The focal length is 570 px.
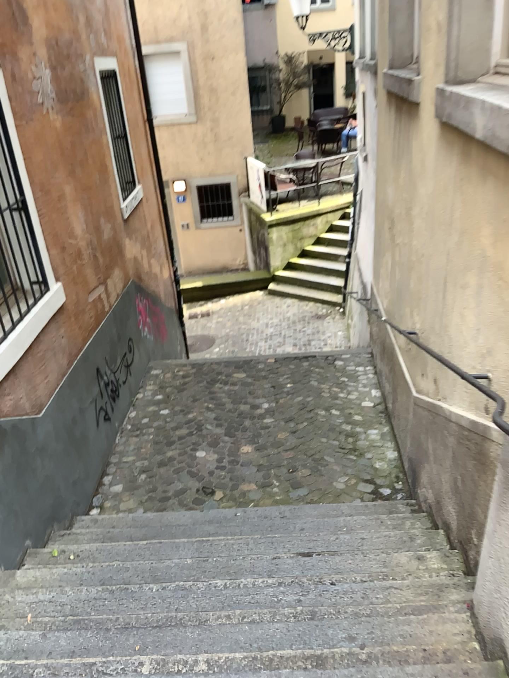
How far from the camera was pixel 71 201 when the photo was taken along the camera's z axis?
426 cm

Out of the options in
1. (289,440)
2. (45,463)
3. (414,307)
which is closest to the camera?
(45,463)

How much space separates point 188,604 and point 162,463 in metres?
2.19

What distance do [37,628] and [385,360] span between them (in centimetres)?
347

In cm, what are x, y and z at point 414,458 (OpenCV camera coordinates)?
(107, 80, 380)

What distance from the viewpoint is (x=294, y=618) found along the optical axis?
7.26ft

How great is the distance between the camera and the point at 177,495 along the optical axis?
4155 mm

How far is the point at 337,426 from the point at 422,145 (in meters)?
2.47

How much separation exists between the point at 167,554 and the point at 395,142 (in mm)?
3245

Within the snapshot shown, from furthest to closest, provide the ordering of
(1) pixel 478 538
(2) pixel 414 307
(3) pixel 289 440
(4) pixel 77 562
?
(3) pixel 289 440
(2) pixel 414 307
(4) pixel 77 562
(1) pixel 478 538

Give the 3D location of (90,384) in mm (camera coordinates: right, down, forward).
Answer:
(-1256, 346, 4339)

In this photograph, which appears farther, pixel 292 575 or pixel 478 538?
pixel 292 575

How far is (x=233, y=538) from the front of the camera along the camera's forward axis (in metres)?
3.27

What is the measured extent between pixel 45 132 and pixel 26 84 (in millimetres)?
368

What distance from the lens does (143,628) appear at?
7.36ft

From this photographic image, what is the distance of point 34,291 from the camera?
11.8ft

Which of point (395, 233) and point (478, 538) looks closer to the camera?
point (478, 538)

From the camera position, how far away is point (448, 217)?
2.77 m

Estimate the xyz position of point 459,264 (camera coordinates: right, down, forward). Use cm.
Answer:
(92, -34, 256)

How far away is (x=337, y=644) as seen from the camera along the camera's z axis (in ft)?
6.53

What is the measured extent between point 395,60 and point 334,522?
11.3 feet

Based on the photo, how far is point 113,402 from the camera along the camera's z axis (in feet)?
16.3

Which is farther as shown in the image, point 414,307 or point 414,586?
point 414,307
